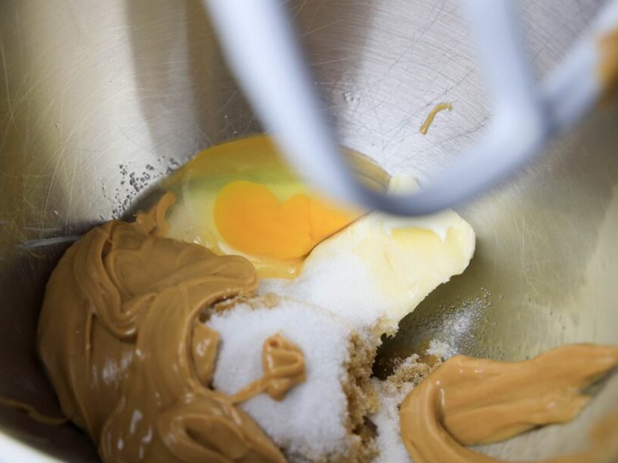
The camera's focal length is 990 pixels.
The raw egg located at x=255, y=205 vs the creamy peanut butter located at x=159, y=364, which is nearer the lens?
the creamy peanut butter
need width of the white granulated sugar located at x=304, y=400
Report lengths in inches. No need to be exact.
2 in
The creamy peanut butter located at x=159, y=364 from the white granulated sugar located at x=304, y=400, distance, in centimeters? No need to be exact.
4 cm
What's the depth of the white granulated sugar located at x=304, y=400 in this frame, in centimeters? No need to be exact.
29 cm
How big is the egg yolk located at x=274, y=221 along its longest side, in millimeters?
49 mm
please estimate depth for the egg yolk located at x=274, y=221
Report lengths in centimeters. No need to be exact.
36 cm
